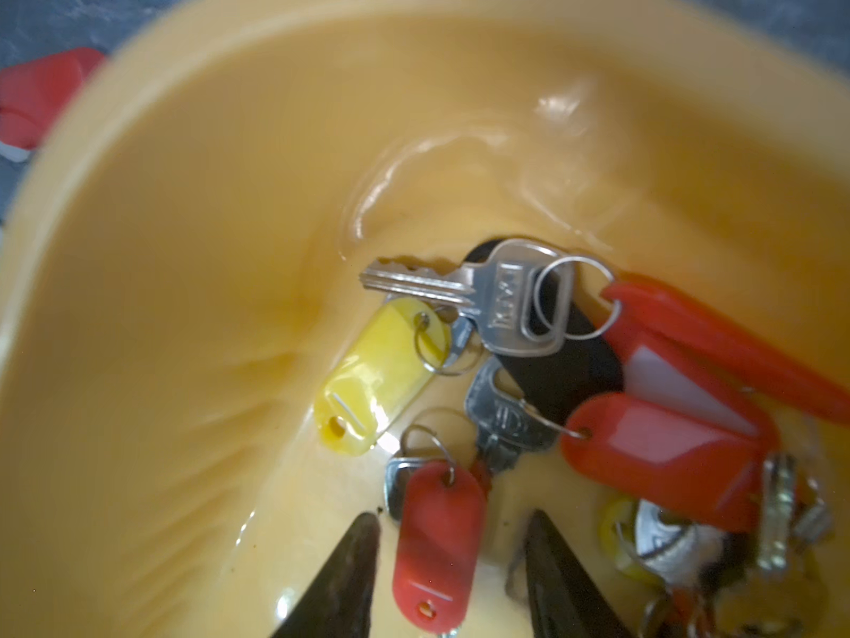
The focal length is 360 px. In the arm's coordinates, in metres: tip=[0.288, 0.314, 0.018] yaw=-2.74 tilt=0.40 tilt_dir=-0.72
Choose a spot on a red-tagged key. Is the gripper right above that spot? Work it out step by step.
Red-tagged key: at (440, 552)
Spot straight below the gripper: (452, 521)
Gap right in the image: about -0.002 m
Gap up in the image: about -0.006 m
Image right, in the arm's axes = (cos(yaw), sin(yaw)) = (cos(-2.74), sin(-2.74)) = (-0.920, -0.391)
Image up, in the arm's axes = (-sin(yaw), cos(yaw)) = (0.391, -0.920)
Move = gap right * image right + gap up * image up = -0.002 * (-0.920, -0.391) + (-0.006) * (0.391, -0.920) = (-0.001, 0.006) m
Goal = tip + move = (0.288, 0.314) + (-0.001, 0.006) = (0.287, 0.320) m
Distance to move = sqrt((-0.001)^2 + 0.006^2) = 0.006 m
Lined up (within 0.02 m)? 0.006 < 0.02, so yes
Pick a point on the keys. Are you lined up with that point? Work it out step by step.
Keys: at (502, 310)
Spot straight below the gripper: (452, 521)
Gap right in the image: about 0.012 m
Gap up in the image: about 0.052 m
Image right, in the arm's axes = (cos(yaw), sin(yaw)) = (cos(-2.74), sin(-2.74)) = (-0.920, -0.391)
Image up, in the arm's axes = (-sin(yaw), cos(yaw)) = (0.391, -0.920)
Move = gap right * image right + gap up * image up = 0.012 * (-0.920, -0.391) + 0.052 * (0.391, -0.920) = (0.009, -0.053) m
Goal = tip + move = (0.288, 0.314) + (0.009, -0.053) = (0.297, 0.261) m
Distance to move = sqrt(0.009^2 + (-0.053)^2) = 0.054 m
Lined up (within 0.02 m)? 0.054 >= 0.02, so no
